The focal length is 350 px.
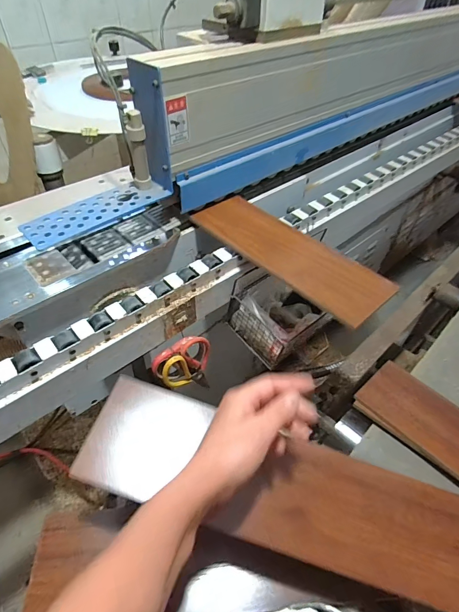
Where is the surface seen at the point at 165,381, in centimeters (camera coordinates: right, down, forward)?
(-10.9, 12.8, 59.3)

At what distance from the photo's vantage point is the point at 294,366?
5.028 feet

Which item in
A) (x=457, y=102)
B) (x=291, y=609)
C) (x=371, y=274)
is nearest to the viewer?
(x=291, y=609)

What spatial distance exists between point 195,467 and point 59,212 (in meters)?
0.449

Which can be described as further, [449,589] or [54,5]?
[54,5]

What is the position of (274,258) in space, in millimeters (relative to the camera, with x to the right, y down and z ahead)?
(72, -75, 558)

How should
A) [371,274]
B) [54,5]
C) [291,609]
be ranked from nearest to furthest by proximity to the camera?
[291,609], [371,274], [54,5]

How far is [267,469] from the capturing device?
393mm

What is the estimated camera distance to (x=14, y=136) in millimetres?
981

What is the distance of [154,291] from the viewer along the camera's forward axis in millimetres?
521

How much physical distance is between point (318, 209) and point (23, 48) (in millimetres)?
1907

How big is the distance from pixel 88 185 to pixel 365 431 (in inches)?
27.24

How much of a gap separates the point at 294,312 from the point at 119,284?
34.7 cm

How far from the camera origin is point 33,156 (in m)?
0.945

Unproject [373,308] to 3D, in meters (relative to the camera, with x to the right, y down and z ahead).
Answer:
(0.204, 0.003, 0.494)

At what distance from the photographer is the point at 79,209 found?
0.554 metres

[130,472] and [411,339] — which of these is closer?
[130,472]

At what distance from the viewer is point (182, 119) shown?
53.2cm

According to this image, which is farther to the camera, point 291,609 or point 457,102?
point 457,102

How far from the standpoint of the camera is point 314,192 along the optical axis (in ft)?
2.786

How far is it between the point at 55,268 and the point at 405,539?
587 millimetres

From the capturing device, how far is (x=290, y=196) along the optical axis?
841mm

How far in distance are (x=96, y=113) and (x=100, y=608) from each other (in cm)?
112.9
